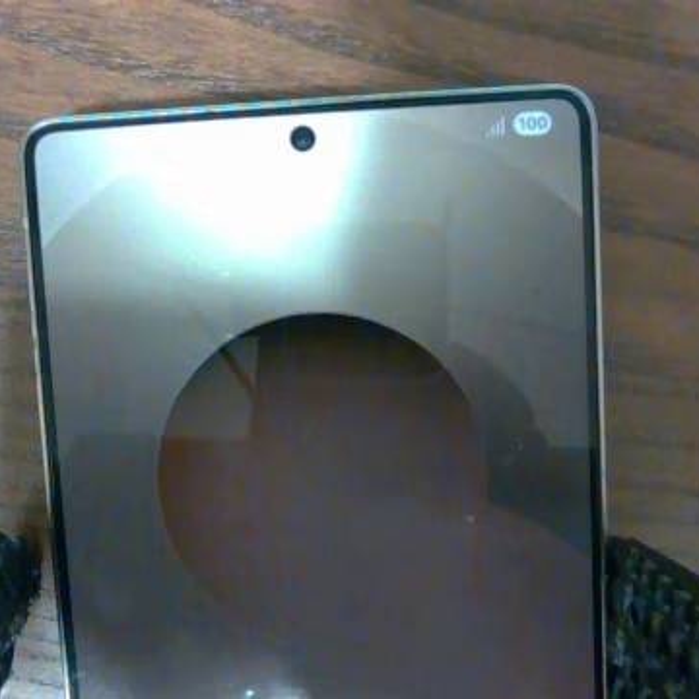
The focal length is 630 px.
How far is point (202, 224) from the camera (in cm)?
8.4
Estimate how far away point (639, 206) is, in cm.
9.1
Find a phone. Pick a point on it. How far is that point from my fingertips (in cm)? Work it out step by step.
Where the fingertips would meet: at (305, 573), depth ≈ 9.5 cm
Phone: at (317, 259), depth ≈ 8.5 cm
Ahead = object depth − fingertip depth = 8.5 − 9.5 = -1.0 cm
Right of the fingertips ≈ 0.2 cm
Down from the fingertips ≈ -4.6 cm
Straight-line distance = √(ahead² + right² + down²) = √((-1.0)² + 0.2² + (-4.6)²) = 4.7 cm
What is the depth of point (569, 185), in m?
0.084
